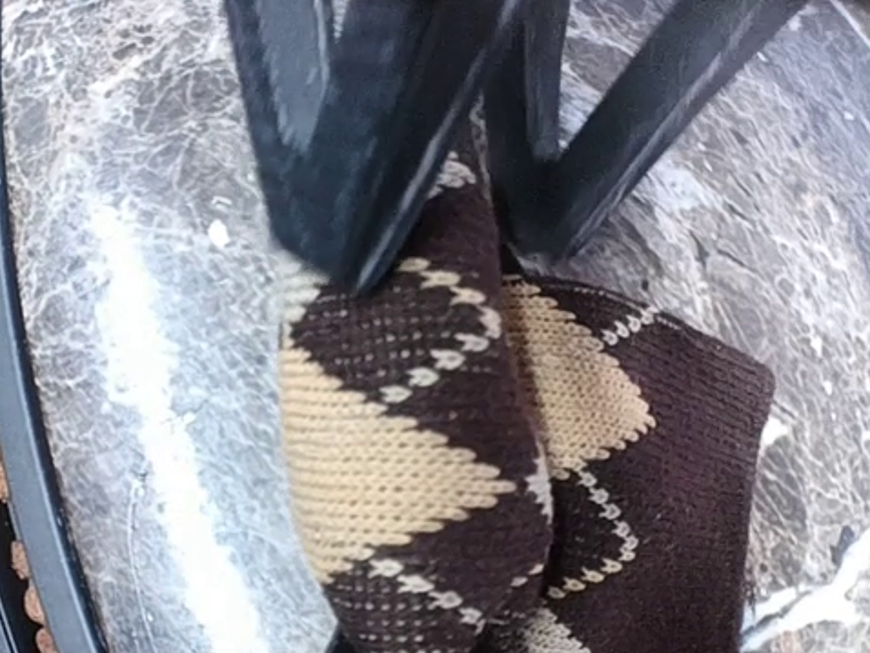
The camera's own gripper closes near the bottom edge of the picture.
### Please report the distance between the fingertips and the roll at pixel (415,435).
32 mm

